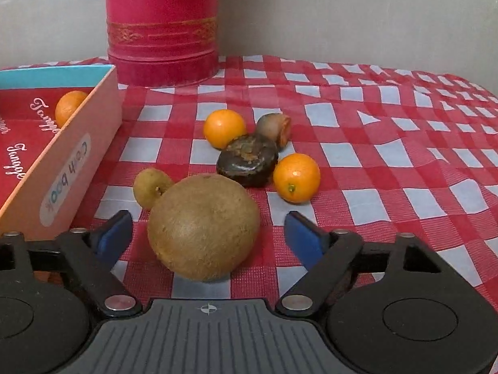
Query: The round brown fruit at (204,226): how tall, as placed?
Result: 4.3 centimeters
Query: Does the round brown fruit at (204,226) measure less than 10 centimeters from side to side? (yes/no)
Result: Yes
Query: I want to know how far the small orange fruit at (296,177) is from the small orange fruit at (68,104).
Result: 19.2 centimeters
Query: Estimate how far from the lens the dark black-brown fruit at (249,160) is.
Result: 19.8 centimeters
